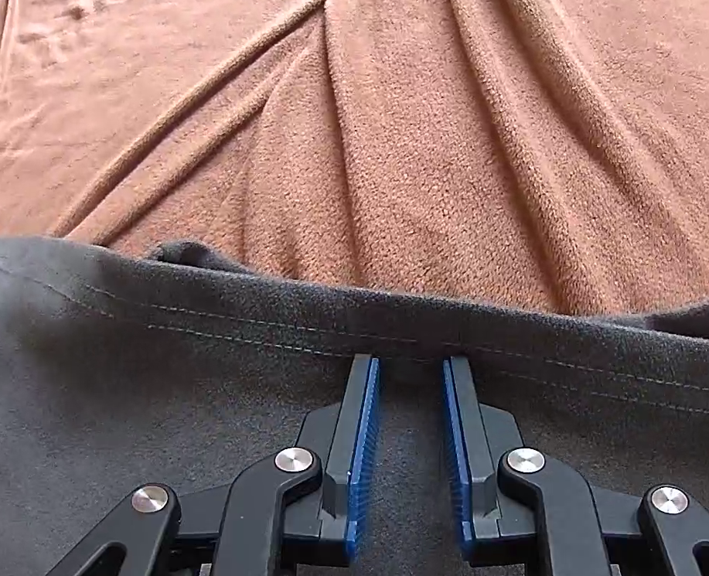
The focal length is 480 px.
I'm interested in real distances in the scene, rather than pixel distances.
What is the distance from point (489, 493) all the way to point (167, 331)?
0.340ft

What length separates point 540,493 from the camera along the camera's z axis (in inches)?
2.75

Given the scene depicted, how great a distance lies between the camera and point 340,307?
0.124 meters

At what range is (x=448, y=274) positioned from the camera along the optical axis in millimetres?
148

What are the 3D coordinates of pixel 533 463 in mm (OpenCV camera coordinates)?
(30, 31, 77)

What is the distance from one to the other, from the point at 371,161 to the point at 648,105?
112 mm

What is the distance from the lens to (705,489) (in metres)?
0.099

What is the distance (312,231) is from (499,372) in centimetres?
8.0

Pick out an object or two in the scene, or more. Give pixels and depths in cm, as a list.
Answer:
- grey garment (107,409): 13.9 cm
- brown fleece blanket (494,76): 16.2 cm

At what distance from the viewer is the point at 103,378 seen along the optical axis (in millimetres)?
142

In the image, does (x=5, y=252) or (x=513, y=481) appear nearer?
(x=513, y=481)

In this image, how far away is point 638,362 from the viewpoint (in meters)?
0.105

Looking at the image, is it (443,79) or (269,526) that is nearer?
(269,526)

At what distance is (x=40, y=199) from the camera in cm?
19.3

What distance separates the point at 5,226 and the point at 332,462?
20.5 centimetres

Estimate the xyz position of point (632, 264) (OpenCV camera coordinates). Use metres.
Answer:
(0.091, -0.006, 0.142)

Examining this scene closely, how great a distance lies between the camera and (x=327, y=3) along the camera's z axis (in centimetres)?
19.4

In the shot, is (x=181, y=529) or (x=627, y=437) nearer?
(x=181, y=529)
